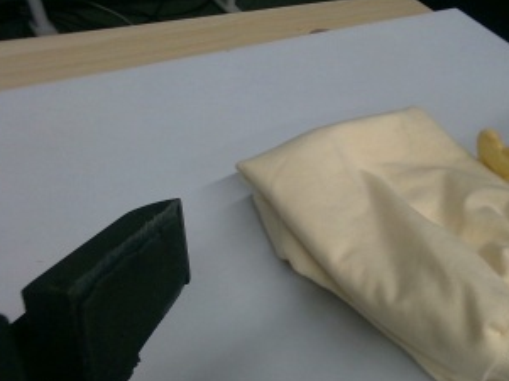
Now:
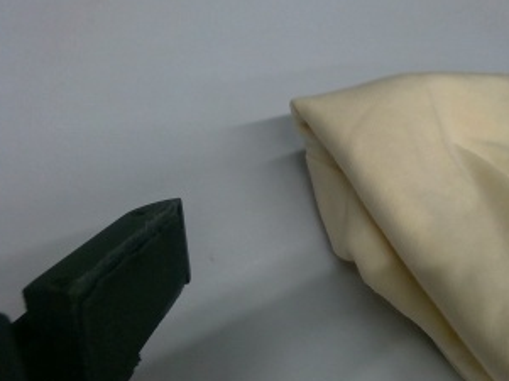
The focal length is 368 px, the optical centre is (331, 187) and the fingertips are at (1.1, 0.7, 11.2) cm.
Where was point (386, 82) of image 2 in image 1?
[299, 138]
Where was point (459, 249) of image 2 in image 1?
[346, 240]
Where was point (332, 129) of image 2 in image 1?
[260, 179]
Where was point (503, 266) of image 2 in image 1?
[380, 250]
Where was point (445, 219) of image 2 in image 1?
[339, 222]
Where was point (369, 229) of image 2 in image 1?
[291, 237]
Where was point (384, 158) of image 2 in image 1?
[295, 191]
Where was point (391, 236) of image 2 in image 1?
[302, 238]
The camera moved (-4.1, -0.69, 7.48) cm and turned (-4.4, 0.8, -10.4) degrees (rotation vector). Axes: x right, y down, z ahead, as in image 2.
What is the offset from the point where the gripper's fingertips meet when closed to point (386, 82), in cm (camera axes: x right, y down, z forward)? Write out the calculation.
Match in image 1: (299, 138)
Lens distortion: small
Without the rotation = (299, 138) rotated by (4.4, -0.8, 10.4) degrees = (305, 103)
Disparity in x = 305 - 386 = -81 px
Pixels from centre = 305 - 331 = -26 px
Depth = (focal length · move right - pixels from centre · move ahead) / disparity = (368 · (-4.1) - (-26) · 7.48) / (-81) = (-1508.8 - (-194.48)) / (-81) = -1314.32 / (-81) = 16.2 cm
Right of the camera = (x - centre x) · depth / focal length = (386 - 331) · 16.2 / 368 = 2.4 cm
Down from the camera = (y - centre y) · depth / focal length = (82 - 187) · 16.2 / 368 = -4.6 cm
From the fingertips = (right, down, depth) - fingertips = (2.4, -4.6, 16.2) - (1.1, 0.7, 11.2) = (1.3, -5.3, 5.0) cm
Is that point where the fingertips would close? no
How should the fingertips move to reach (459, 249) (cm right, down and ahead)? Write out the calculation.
Match in image 1: (346, 240)
Lens distortion: small
Without the rotation = (346, 240) rotated by (4.4, -0.8, 10.4) degrees = (334, 213)
Disparity in x = 334 - 459 = -125 px
Pixels from centre = 334 - 331 = 3 px
Depth = (focal length · move right - pixels from centre · move ahead) / disparity = (368 · (-4.1) - 3 · 7.48) / (-125) = (-1508.8 - 22.44) / (-125) = -1531.24 / (-125) = 12.2 cm
Right of the camera = (x - centre x) · depth / focal length = (459 - 331) · 12.2 / 368 = 4.2 cm
Down from the camera = (y - centre y) · depth / focal length = (249 - 187) · 12.2 / 368 = 2.1 cm
From the fingertips = (right, down, depth) - fingertips = (4.2, 2.1, 12.2) - (1.1, 0.7, 11.2) = (3.1, 1.4, 1.0) cm
Is that point where the fingertips would close? maybe
